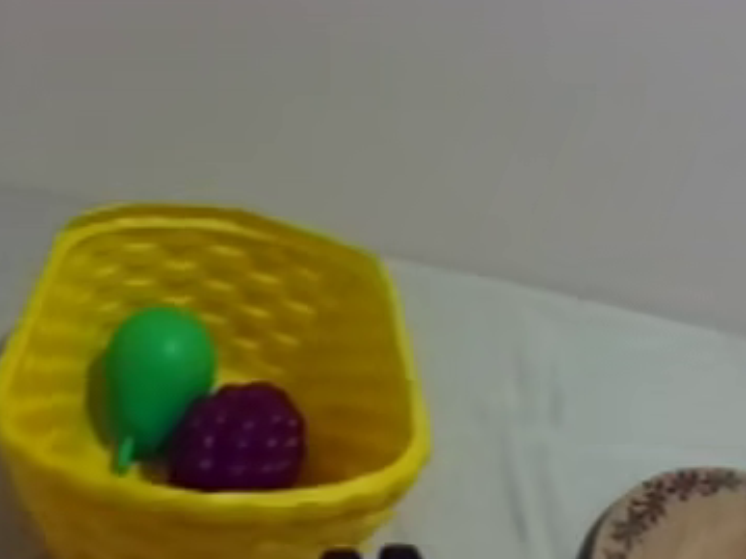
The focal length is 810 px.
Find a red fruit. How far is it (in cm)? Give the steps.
Position in the image: (237, 449)
Edge pixels: (173, 437), (304, 437)
Size in pixels = 304 - 173 = 131 px
True size ~ 6.7 cm
Distance = focal length * true size / size in pixels = 810 * 6.7 / 131 = 41.4 cm
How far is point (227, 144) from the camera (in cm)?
65.3
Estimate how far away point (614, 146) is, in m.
0.645
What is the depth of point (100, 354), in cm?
44.8
